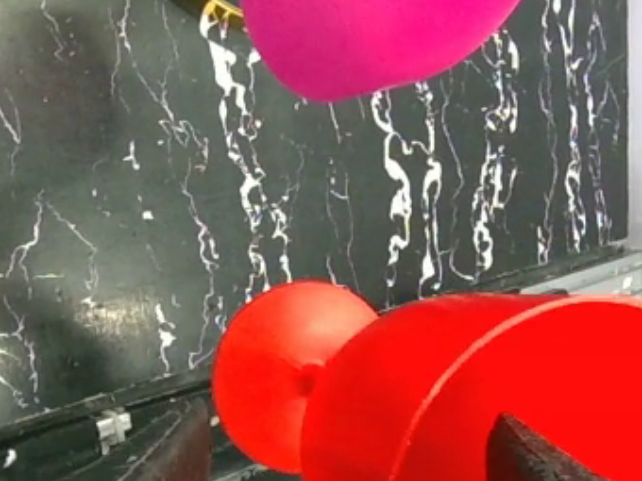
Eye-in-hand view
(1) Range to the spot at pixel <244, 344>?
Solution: 272 millimeters.
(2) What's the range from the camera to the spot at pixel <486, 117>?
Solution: 645 millimeters.
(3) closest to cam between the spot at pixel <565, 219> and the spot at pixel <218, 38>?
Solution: The spot at pixel <218, 38>.
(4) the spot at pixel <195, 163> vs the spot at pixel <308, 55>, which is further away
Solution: The spot at pixel <195, 163>.
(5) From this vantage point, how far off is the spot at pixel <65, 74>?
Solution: 404 millimeters.
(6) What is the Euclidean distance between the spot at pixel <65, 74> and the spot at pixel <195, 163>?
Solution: 89 millimeters.
